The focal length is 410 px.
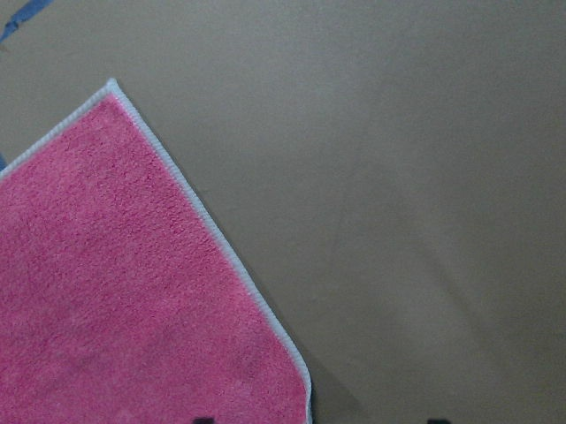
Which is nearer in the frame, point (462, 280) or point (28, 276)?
point (462, 280)

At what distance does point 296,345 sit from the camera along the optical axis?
24.1cm

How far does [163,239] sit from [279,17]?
0.15 m

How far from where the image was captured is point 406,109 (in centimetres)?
23.5

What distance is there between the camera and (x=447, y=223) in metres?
0.23

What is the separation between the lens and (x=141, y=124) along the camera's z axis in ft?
0.84

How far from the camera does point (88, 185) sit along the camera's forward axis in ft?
0.85

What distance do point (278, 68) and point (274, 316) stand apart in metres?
0.15

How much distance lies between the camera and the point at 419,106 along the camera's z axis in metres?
0.23

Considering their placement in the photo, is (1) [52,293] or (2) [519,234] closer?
(2) [519,234]

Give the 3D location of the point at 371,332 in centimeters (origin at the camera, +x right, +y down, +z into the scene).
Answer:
(5.1, 7.0, 23.6)

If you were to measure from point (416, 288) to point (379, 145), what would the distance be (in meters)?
0.09

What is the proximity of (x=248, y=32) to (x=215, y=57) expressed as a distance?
0.03m

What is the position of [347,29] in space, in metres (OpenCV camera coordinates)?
(0.037, -0.107, 0.241)

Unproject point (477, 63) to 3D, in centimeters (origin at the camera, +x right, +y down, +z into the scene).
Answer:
(10.9, -8.3, 23.0)

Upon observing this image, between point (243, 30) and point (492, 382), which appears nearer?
point (492, 382)

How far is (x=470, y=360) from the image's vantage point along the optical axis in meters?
0.23

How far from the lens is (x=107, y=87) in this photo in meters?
0.26

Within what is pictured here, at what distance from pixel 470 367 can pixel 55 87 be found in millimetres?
307

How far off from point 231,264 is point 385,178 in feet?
0.34

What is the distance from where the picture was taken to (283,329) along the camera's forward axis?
0.24 metres
